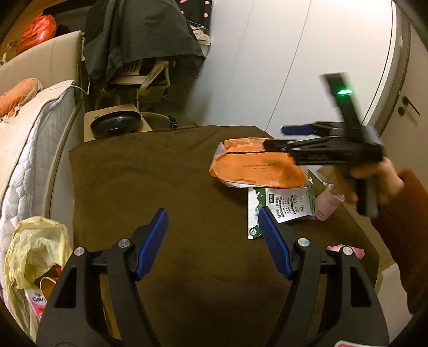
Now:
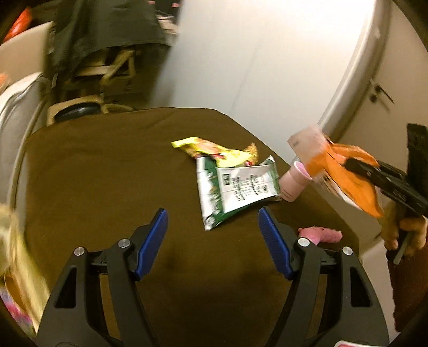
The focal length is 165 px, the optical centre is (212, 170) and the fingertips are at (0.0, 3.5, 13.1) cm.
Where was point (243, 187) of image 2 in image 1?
[284, 206]
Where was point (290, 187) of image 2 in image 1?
[323, 207]
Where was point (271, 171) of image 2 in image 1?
[309, 192]
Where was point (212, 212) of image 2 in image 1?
[255, 225]
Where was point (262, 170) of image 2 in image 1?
[302, 192]
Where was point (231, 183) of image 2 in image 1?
[274, 201]
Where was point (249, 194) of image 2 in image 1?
[288, 212]
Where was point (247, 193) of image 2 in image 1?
[286, 211]
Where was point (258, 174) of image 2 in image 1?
[297, 195]
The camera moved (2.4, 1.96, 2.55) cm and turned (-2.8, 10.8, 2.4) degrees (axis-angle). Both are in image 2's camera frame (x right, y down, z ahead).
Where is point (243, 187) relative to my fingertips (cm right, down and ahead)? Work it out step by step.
Same point in image 1: (284, 206)
Lens distortion: small
With the camera's turn undone = (284, 206) rotated by (2.8, -10.8, -2.4) degrees = (250, 194)
Shift in x = 250 - 243 = 7 px, too small to triangulate
Depth ≈ 21.1 cm
Right of the camera = (x - centre x) × depth / focal length = (243 - 212) × 21.1 / 165 = 4.0 cm
Down from the camera = (y - centre y) × depth / focal length = (187 - 170) × 21.1 / 165 = 2.2 cm
From the fingertips = (right, down, depth) - fingertips = (4.0, 2.2, 21.1) - (0.0, 3.5, 13.1) = (4.0, -1.3, 8.0) cm
Is that point where the fingertips would close? no
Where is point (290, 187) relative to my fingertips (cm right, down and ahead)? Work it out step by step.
Same point in image 1: (323, 207)
Lens distortion: too large to triangulate
Depth ≈ 28.5 cm
Right of the camera ≈ 14.7 cm
Down from the camera ≈ 3.3 cm
From the fingertips = (right, down, depth) - fingertips = (14.7, 3.3, 28.5) - (0.0, 3.5, 13.1) = (14.7, -0.2, 15.4) cm
Is that point where the fingertips would close? no
